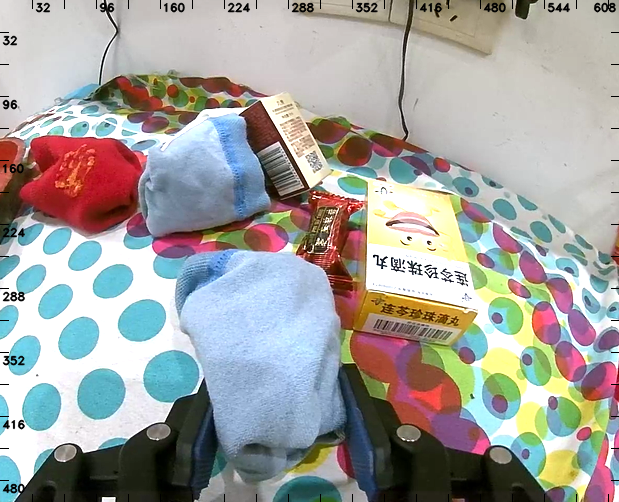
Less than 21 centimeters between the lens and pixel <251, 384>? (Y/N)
Y
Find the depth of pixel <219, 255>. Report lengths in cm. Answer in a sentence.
The distance between the camera and pixel <219, 255> comes out to 11.8 centimeters.
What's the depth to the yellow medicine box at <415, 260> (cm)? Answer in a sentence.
From where the picture was taken, the yellow medicine box at <415, 260> is about 13.4 centimeters away.
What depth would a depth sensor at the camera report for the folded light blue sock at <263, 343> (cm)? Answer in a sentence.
Along the camera's viewing axis, the folded light blue sock at <263, 343> is 9.3 centimeters out.
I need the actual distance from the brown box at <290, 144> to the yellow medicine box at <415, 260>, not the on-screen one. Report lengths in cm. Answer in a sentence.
The brown box at <290, 144> and the yellow medicine box at <415, 260> sit about 9.5 centimeters from each other.
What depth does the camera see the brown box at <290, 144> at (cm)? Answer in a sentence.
The z-distance from the camera to the brown box at <290, 144> is 17.6 centimeters.
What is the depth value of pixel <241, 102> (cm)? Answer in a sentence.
Along the camera's viewing axis, pixel <241, 102> is 30.5 centimeters out.
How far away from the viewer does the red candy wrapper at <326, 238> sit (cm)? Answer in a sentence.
The red candy wrapper at <326, 238> lies at roughly 15.4 centimeters from the camera.
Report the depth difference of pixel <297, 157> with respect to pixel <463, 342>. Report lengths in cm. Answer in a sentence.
In this image, pixel <297, 157> is behind pixel <463, 342> by roughly 4.0 centimeters.
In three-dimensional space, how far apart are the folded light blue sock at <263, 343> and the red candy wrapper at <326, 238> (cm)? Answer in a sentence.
The segment joining the folded light blue sock at <263, 343> and the red candy wrapper at <326, 238> has a length of 7.4 centimeters.
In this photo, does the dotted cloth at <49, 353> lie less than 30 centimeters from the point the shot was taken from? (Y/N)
Y
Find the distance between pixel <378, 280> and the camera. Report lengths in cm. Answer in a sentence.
Relative to the camera, pixel <378, 280> sits at a depth of 12.4 centimeters.
